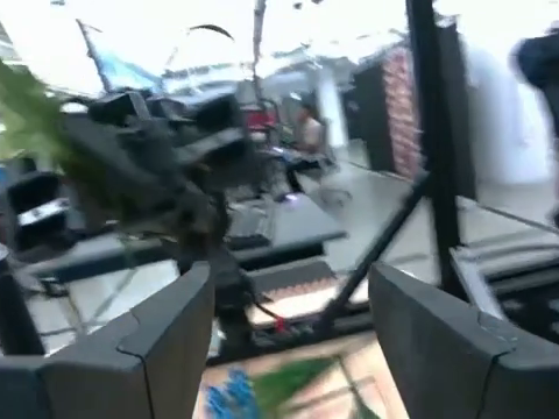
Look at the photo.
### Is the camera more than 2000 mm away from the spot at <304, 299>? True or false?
False.

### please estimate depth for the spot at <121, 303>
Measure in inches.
123.9

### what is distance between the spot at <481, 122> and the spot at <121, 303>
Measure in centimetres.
390.1

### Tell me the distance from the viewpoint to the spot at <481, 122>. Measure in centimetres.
396.5

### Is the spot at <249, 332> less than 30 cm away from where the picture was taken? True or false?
False.

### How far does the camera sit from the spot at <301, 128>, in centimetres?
446.9

